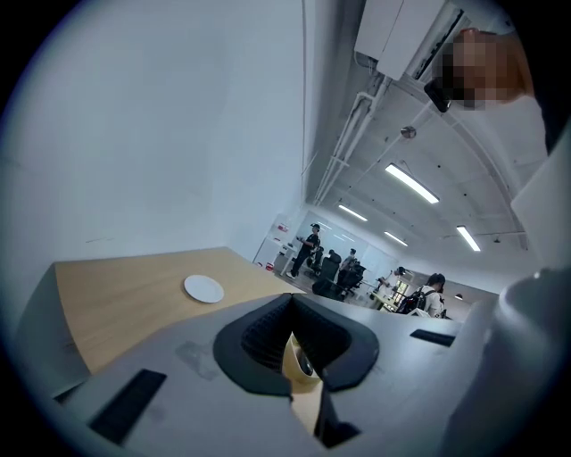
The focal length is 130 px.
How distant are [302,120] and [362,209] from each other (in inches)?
156.56

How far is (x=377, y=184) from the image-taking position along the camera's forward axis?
130.37 inches

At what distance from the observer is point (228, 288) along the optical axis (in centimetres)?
52.4

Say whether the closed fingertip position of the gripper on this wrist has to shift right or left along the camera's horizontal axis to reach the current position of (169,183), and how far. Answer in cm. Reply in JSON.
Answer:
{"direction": "left", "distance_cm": 41.4}

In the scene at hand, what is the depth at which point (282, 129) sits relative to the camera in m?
0.871

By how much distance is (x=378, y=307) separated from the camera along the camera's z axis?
8.485 feet

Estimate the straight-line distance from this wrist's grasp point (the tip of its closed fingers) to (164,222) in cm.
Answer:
57.0

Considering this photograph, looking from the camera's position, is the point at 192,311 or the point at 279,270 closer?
the point at 192,311

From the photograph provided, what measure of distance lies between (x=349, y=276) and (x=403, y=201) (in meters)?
2.992

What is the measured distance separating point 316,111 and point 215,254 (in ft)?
5.759

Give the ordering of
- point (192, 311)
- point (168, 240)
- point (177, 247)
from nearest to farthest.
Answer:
1. point (192, 311)
2. point (168, 240)
3. point (177, 247)

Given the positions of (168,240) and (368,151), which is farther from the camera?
(368,151)

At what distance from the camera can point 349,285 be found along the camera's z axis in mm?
2307

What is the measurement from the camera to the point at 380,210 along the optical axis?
13.505 feet

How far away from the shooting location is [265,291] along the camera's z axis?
67.1 centimetres

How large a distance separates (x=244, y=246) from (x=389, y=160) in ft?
10.912

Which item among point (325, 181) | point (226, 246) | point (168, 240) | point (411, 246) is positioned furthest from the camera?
point (411, 246)

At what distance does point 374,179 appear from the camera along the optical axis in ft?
10.652

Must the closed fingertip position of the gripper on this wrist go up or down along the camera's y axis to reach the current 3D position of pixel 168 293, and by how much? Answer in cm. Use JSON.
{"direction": "down", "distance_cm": 14.6}

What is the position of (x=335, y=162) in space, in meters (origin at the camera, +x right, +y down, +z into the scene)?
(0.891, -1.230, 2.284)

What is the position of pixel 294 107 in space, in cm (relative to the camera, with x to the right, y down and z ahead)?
(5.8, -91.4, 81.9)

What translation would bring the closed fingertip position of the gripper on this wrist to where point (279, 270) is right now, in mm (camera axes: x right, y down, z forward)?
(-203, 1054, 3333)

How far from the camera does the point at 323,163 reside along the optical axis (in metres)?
3.470

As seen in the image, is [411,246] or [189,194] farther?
[411,246]

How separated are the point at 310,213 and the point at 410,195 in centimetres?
301.2

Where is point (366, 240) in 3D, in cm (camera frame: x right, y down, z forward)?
(267.5, 42.7, 416.7)

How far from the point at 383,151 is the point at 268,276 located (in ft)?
10.490
